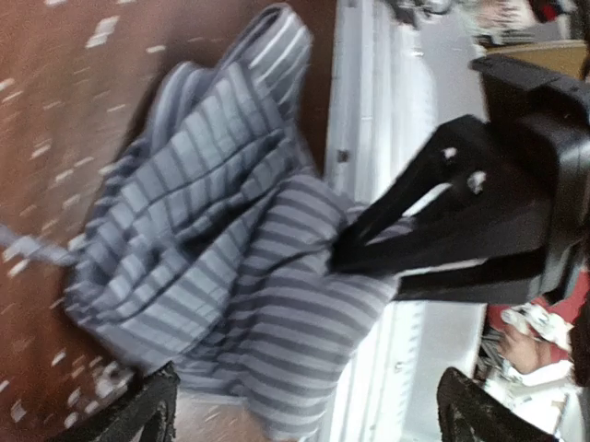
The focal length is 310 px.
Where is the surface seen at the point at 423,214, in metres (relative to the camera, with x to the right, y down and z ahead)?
(0.052, -0.007, 0.127)

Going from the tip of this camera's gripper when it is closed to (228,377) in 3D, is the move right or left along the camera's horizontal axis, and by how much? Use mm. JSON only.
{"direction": "left", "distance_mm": 27}

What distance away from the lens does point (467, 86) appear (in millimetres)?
432

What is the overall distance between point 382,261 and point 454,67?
0.406 meters

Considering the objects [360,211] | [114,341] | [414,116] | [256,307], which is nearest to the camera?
[114,341]

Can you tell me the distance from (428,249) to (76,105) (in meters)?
0.116

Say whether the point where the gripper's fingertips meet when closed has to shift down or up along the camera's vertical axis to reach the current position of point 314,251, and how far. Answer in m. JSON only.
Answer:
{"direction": "up", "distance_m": 0.045}

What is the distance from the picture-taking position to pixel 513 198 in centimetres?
7.7

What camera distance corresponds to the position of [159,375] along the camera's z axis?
85 millimetres

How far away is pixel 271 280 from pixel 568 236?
0.102 meters

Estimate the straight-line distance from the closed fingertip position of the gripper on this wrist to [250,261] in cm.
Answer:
4.6

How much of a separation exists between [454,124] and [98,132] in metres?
0.131

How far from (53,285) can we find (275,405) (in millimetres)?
76

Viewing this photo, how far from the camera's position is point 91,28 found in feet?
0.224

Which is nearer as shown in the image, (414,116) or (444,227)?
(444,227)

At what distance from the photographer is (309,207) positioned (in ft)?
0.341

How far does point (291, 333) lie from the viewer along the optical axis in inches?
3.55

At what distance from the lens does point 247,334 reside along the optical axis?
3.69 inches

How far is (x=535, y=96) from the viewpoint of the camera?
7.0 cm

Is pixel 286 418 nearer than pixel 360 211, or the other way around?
pixel 286 418

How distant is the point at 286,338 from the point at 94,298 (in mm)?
58

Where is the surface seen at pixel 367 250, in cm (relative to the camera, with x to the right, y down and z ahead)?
(2.2, 0.7, 10.5)

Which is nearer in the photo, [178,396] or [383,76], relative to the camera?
[178,396]

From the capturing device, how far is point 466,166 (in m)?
0.102

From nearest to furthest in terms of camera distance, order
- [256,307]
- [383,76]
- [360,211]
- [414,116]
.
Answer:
[256,307] → [360,211] → [383,76] → [414,116]

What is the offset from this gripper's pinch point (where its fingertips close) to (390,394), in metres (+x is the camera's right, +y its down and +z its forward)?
(0.071, 0.085, 0.134)

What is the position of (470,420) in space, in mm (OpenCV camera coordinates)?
(47, 54, 68)
